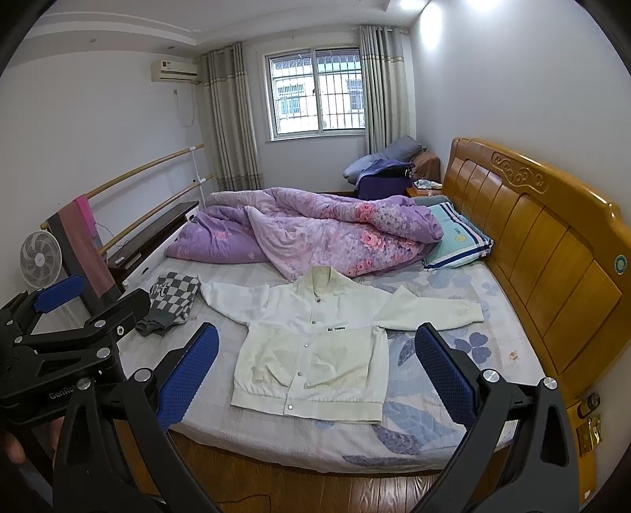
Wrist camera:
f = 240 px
What distance is pixel x=486, y=236 from the camera at?
A. 169cm
B. 108cm
B.
please estimate depth for pixel x=130, y=127
A. 63cm
B. 36cm
C. 108cm
D. 185cm
D.
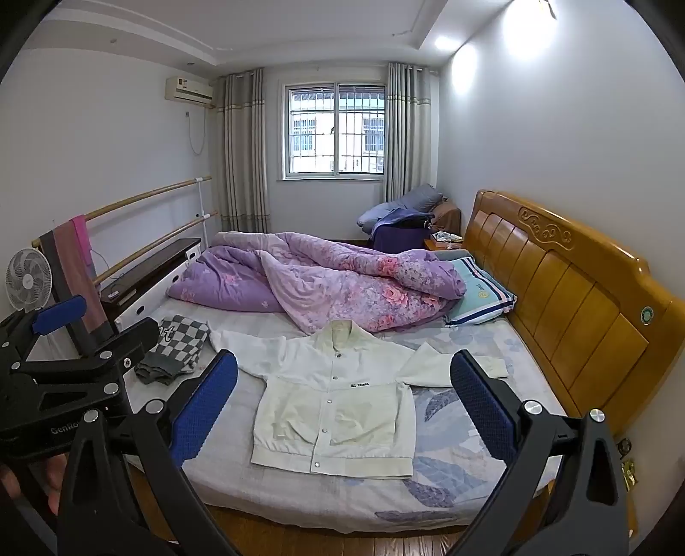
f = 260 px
What distance is pixel x=558, y=228 from the camera at?
A. 173cm
B. 89cm
B.
please estimate depth for pixel x=493, y=255
A. 289cm
B. 565cm
C. 147cm
C.
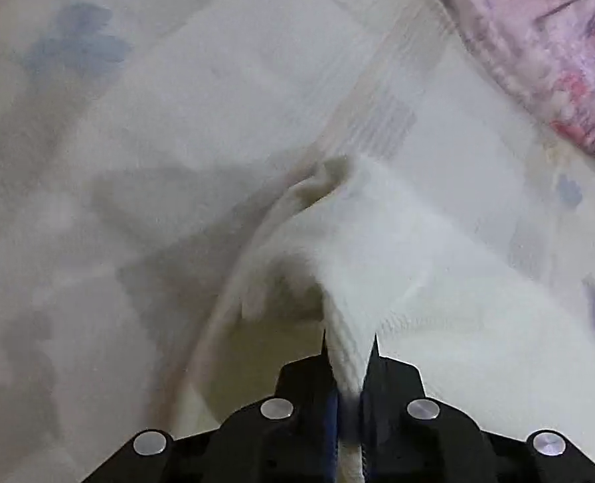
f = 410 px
What distance is pixel x=237, y=227 from the camera at?
A. 27cm
B. 51cm
A.
please estimate depth for pixel x=29, y=296
A. 141cm
B. 75cm
C. 40cm
D. 21cm
D.
